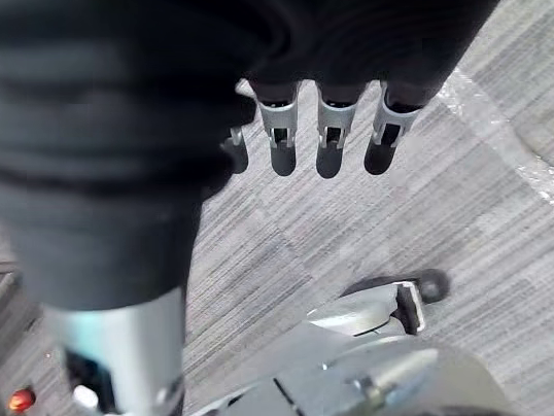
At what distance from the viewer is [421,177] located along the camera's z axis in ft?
1.82

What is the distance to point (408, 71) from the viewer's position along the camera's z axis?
3.23 inches

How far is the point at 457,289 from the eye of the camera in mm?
513

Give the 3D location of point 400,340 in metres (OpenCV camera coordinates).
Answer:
(0.070, 0.075, 0.170)

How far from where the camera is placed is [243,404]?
5.34 inches

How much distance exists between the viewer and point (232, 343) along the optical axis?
69.3cm

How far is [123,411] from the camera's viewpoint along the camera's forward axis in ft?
0.22

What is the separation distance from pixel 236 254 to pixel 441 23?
66.7 cm

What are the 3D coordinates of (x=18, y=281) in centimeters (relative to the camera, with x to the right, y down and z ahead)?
(-87.5, 25.0, 104.8)

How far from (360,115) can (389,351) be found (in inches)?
21.32

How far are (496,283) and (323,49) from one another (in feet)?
1.86

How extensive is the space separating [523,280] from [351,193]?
31.1cm

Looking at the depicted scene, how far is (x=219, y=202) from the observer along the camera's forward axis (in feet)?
2.42

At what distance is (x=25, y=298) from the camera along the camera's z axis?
3.367ft

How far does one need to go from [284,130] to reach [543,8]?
2.021ft

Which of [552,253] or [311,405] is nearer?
[311,405]

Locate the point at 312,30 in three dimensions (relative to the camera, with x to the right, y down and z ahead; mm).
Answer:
(7, -35, 65)

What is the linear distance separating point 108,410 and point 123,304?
0.03 metres

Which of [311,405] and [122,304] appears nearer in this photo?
[122,304]

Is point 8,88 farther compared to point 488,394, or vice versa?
point 488,394

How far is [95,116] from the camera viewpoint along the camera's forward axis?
0.05 meters

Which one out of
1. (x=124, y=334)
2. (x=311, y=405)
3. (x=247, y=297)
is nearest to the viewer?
(x=124, y=334)

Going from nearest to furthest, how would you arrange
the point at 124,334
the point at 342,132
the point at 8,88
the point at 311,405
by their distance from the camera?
the point at 8,88
the point at 124,334
the point at 311,405
the point at 342,132
